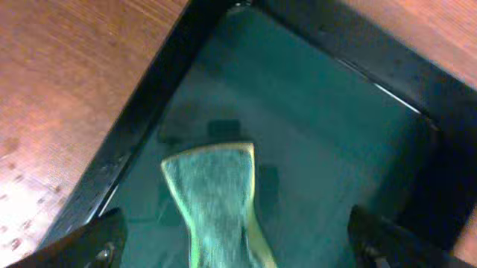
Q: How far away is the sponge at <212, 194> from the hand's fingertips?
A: Distance is 0.038 m.
